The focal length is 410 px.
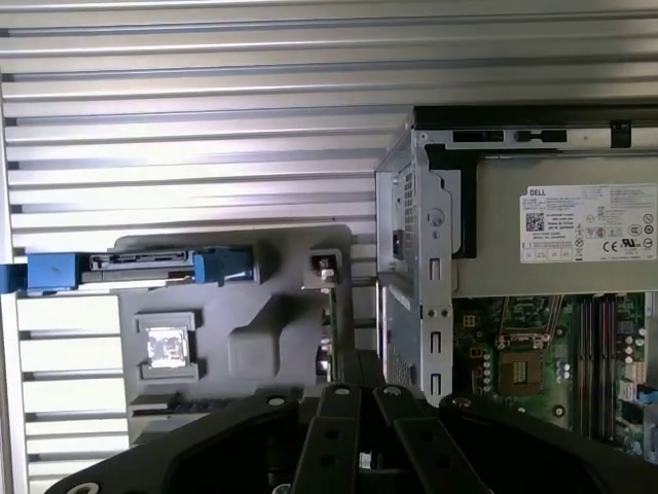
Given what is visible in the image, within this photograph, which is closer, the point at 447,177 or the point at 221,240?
the point at 447,177

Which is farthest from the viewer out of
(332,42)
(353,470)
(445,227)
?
(332,42)

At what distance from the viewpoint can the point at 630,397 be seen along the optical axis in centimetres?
36.8

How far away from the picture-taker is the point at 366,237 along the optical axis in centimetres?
37.8

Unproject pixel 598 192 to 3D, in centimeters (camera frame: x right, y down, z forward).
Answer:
(15.0, -3.3, 22.4)

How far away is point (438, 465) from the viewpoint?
0.258ft

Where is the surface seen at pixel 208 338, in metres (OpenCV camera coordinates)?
(-0.112, 0.079, 0.372)

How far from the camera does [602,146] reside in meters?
0.213

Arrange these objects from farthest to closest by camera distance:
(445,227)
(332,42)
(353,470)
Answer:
(332,42) > (445,227) > (353,470)

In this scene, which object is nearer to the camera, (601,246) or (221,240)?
(601,246)

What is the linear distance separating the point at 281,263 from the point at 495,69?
10.44 inches

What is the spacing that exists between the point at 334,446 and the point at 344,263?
0.960 feet

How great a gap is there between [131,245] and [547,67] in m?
0.417

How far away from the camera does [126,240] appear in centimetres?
37.3

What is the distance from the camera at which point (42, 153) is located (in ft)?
1.222

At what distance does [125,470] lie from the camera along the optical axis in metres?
0.078

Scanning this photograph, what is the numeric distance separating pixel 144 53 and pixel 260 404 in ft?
1.229

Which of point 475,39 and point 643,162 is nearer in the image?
point 643,162

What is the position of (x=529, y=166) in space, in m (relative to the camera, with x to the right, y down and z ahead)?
(0.110, -0.047, 0.222)

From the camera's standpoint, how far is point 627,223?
0.737ft

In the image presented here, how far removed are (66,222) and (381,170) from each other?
0.970 feet

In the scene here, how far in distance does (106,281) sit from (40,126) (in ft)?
0.801

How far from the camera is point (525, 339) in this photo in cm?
36.8
